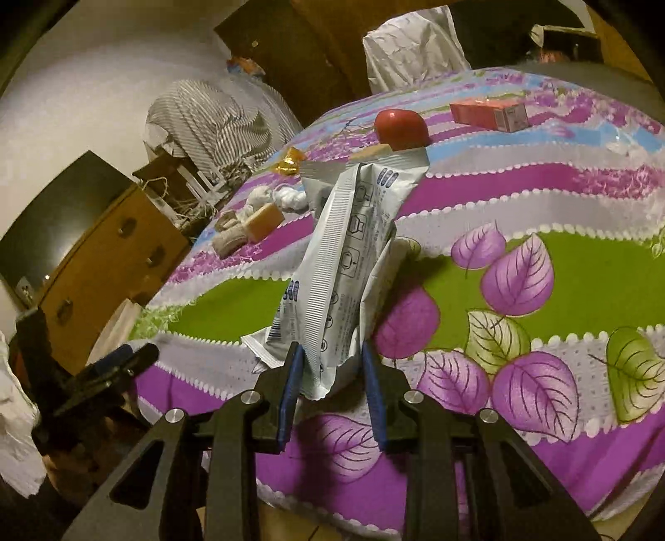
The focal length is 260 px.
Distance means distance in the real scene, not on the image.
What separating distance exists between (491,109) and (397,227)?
0.26m

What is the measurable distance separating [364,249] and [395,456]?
90 mm

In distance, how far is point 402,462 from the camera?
0.07 meters

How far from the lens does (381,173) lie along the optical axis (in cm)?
11.4

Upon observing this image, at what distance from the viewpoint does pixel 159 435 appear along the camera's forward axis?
0.164 ft

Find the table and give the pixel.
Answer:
[582, 271]

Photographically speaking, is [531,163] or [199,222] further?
[199,222]

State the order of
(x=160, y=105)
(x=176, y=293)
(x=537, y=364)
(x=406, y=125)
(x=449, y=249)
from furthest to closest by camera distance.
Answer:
(x=160, y=105), (x=176, y=293), (x=406, y=125), (x=449, y=249), (x=537, y=364)

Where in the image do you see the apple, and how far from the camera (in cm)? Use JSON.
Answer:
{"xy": [401, 128], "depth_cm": 28.5}

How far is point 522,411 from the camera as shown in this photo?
2.48 inches

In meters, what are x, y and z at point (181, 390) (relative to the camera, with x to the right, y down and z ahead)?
(-0.125, 0.088, 0.172)

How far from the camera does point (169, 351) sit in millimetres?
215

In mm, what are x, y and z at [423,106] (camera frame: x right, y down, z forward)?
(215, -416, 464)

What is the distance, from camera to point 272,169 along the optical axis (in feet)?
1.95

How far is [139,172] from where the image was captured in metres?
1.09

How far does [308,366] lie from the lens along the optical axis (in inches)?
4.52

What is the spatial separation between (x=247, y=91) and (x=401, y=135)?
1963mm

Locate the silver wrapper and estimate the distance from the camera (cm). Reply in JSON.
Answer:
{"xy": [349, 266], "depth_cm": 11.4}

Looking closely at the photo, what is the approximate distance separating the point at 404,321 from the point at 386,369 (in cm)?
3.2

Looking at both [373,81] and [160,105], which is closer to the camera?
[160,105]
